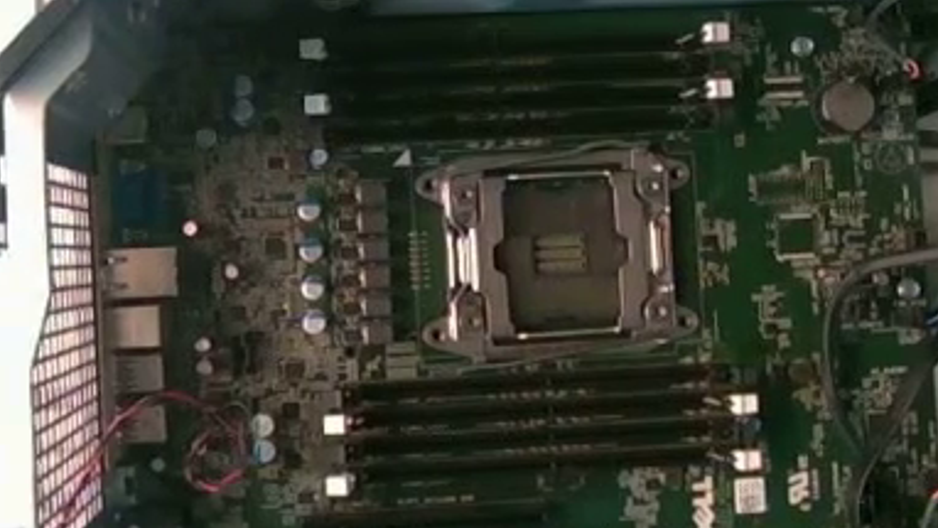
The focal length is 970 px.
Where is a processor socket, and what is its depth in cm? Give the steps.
Pixel: (561, 239)
Opposite edges: (447, 261), (670, 246)
Span in pixels = √((670 - 447)² + (261 - 246)²) = 224 px
Actual span ≈ 8.4 cm
Depth = focal length · actual span / span in pixels = 970 · 8.4 / 224 = 36.4 cm
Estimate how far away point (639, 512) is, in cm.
36.1
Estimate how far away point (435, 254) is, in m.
0.362
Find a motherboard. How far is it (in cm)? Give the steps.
Pixel: (467, 288)
Opposite edges: (112, 379), (817, 375)
Span in pixels = √((817 - 112)² + (379 - 375)²) = 705 px
Actual span ≈ 26.0 cm
Depth = focal length · actual span / span in pixels = 970 · 26.0 / 705 = 35.8 cm
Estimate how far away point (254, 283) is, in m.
0.359
